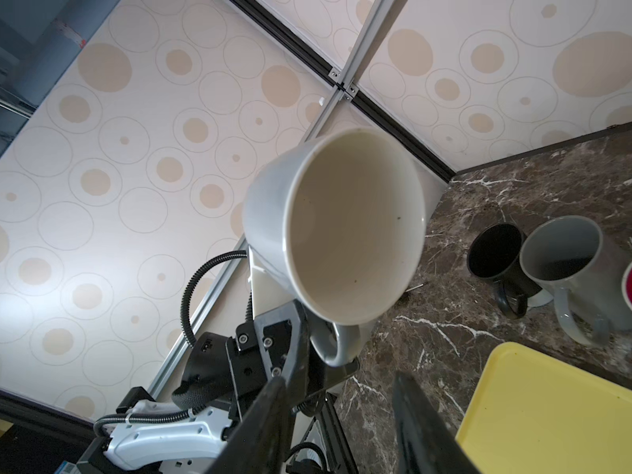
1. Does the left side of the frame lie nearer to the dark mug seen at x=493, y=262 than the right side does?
No.
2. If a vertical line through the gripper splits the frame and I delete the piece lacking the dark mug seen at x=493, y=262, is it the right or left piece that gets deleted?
Left.
